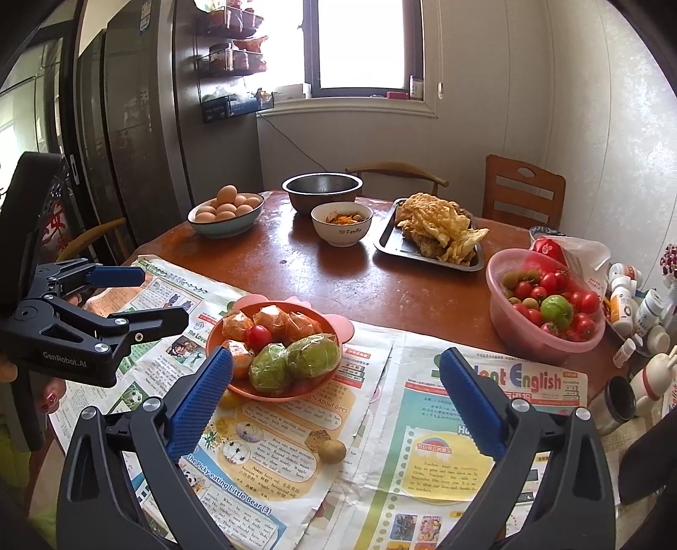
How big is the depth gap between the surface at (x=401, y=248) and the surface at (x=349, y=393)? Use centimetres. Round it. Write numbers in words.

Twenty-three centimetres

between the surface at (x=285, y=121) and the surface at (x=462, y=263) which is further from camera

The surface at (x=285, y=121)

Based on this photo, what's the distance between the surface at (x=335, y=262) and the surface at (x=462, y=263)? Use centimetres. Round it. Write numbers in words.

Twenty-three centimetres

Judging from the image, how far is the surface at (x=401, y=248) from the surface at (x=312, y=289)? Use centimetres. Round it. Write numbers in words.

Twenty centimetres

